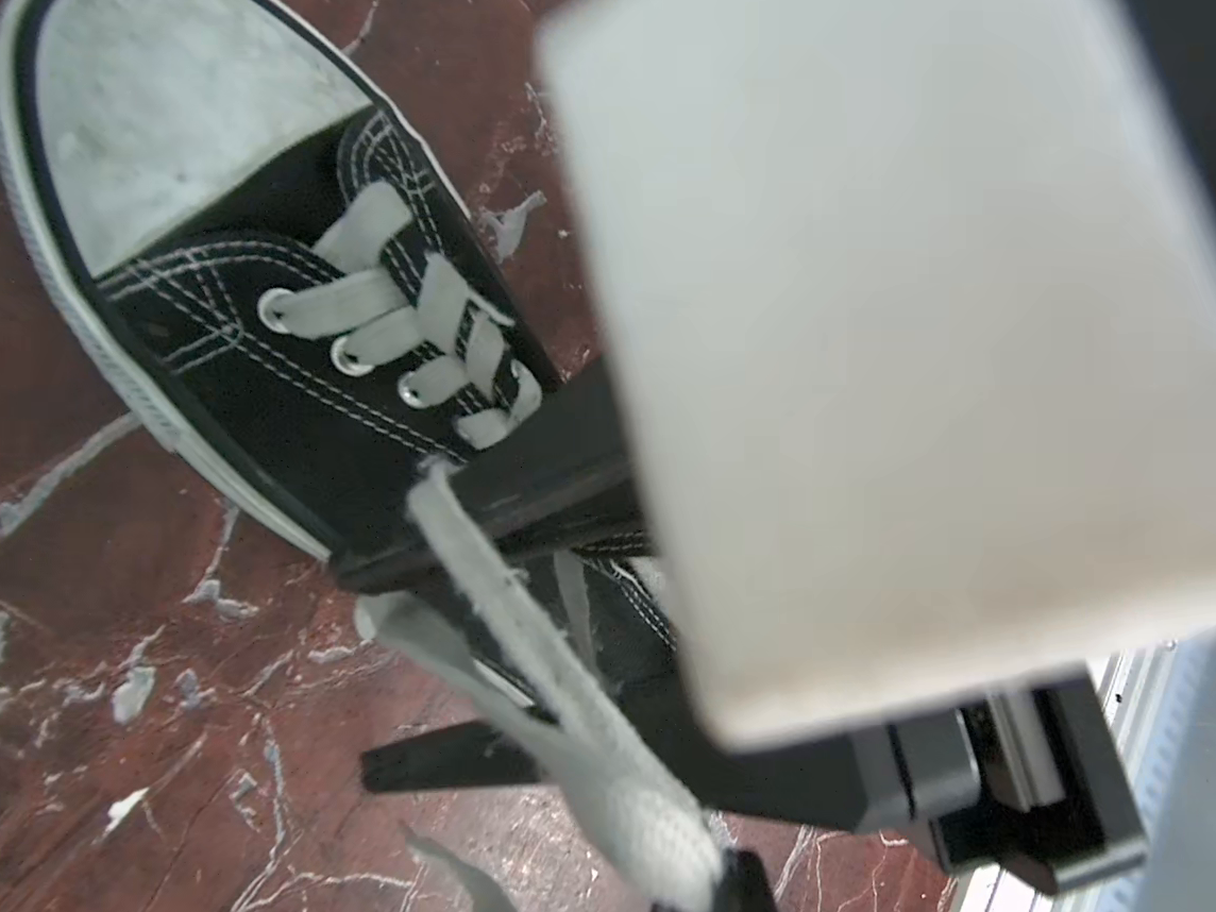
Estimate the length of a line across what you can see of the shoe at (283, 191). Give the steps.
Real size: about 8.7 cm
Edges: (93, 357), (389, 100)
Size in pixels = sqrt((389 - 93)^2 + (357 - 100)^2) = 392 px
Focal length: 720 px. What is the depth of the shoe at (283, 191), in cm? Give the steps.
Distance = focal length * real size / size in pixels = 720 * 8.7 / 392 = 16.0 cm
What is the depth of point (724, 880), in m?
0.085
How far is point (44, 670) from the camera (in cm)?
17.0
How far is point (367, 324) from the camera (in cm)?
17.0
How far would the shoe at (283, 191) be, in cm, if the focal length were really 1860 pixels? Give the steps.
Distance = focal length * real size / size in pixels = 1860 * 8.7 / 392 = 41.3 cm
